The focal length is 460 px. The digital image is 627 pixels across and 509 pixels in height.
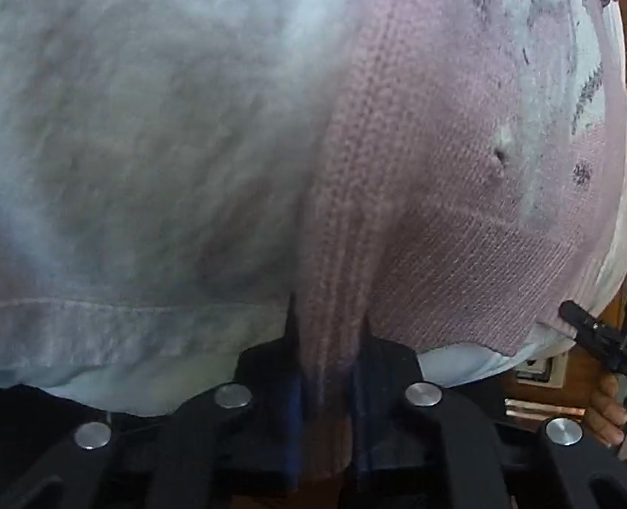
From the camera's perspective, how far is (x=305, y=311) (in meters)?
0.09

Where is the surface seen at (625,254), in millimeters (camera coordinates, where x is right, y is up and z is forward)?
(495, -17, 609)

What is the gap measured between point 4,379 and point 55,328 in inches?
0.70

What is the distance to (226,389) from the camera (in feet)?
0.28

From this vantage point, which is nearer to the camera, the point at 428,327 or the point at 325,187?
the point at 325,187

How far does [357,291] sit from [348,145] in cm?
2.9

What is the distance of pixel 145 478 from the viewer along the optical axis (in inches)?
2.65

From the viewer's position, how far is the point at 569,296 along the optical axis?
38.7 centimetres

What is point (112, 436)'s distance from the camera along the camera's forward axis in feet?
0.23

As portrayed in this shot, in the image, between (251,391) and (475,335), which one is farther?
(475,335)

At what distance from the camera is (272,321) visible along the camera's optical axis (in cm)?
11.2

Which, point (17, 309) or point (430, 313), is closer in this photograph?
point (17, 309)

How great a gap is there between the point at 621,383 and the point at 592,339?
6.9cm

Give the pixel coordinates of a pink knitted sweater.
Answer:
[438,129]

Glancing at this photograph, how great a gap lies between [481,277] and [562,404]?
216.3 cm

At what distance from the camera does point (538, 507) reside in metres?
0.06

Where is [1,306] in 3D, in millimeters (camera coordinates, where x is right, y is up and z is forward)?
(-53, -11, 65)

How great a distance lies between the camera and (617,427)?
0.39m
